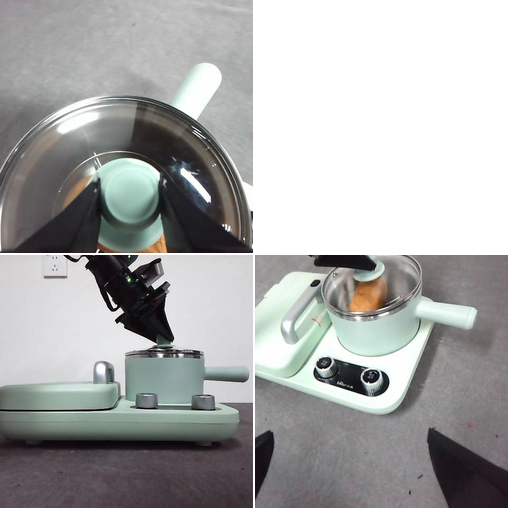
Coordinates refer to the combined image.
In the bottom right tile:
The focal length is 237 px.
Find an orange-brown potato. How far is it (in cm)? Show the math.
Pixel: (367, 294)
Opposite edges: (354, 294), (386, 294)
Apparent size = 386 − 354 = 32 px
Physical size ≈ 5.4 cm
Distance from the camera = focal length × physical size ÷ apparent size = 237 × 5.4 ÷ 32 = 40.0 cm
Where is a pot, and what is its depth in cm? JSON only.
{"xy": [378, 334], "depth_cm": 35.9}
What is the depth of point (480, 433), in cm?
34.8
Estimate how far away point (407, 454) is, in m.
0.353
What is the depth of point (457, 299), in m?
0.510
